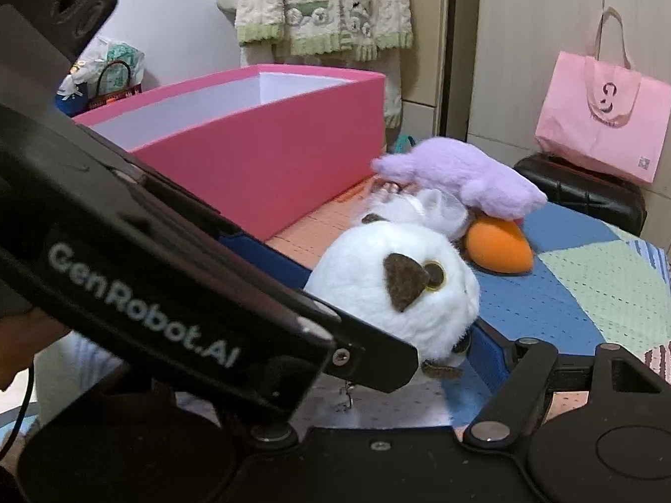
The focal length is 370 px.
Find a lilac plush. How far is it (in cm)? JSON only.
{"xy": [453, 166], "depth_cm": 24.3}
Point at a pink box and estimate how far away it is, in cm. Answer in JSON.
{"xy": [265, 141], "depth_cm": 25.1}
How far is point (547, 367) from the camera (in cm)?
8.0
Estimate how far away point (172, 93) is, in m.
0.346
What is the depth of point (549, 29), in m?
0.777
